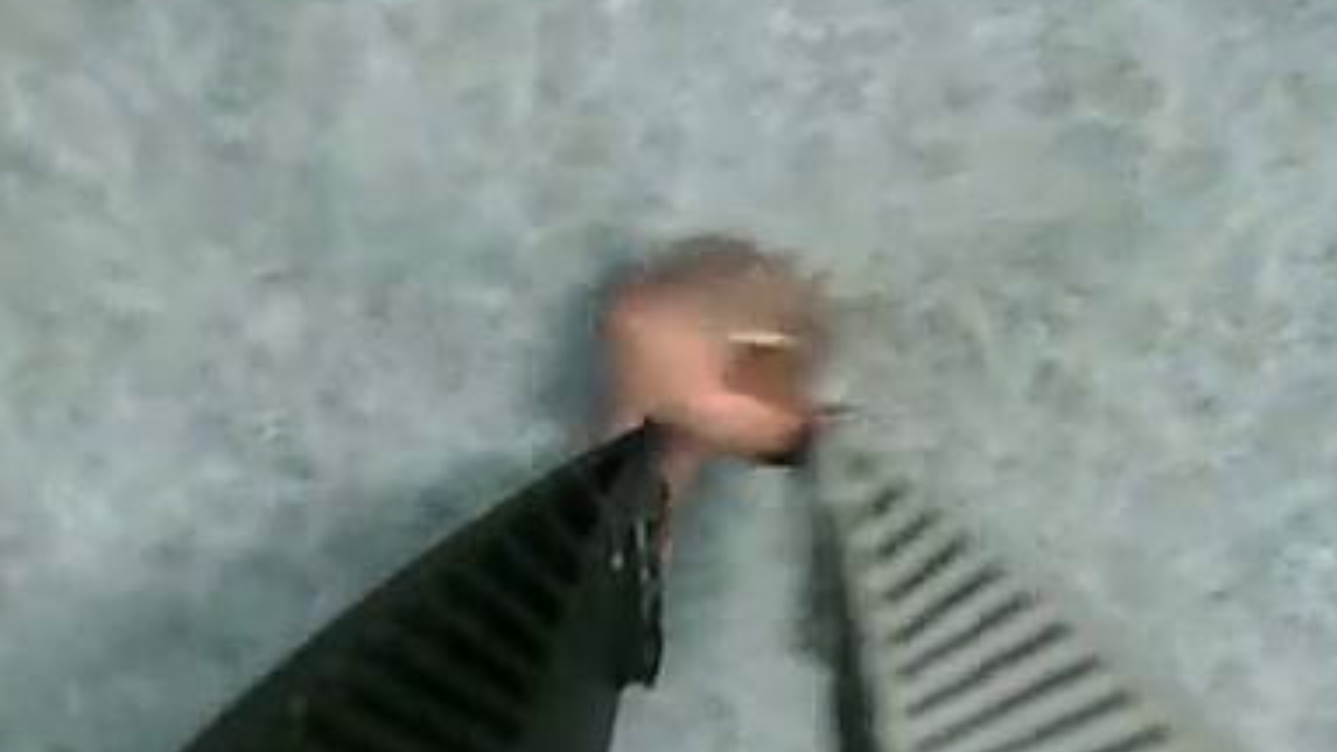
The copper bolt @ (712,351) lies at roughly 12 cm from the camera.
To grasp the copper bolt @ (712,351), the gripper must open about 2 cm.
